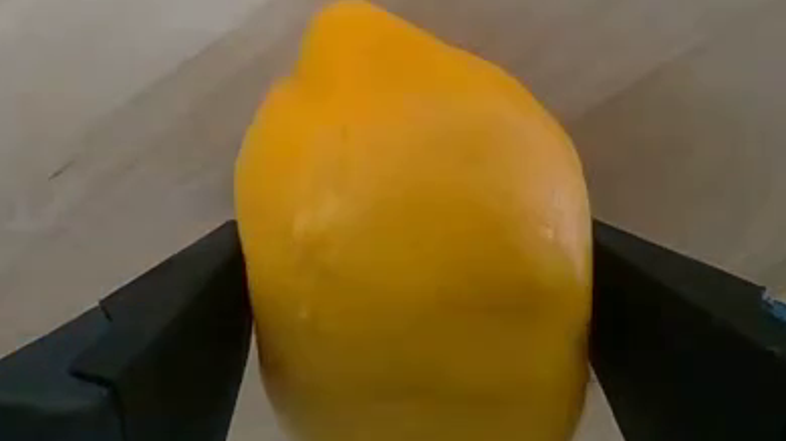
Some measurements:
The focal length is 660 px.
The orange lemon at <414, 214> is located 3.2 cm from the end effector's fingertips.
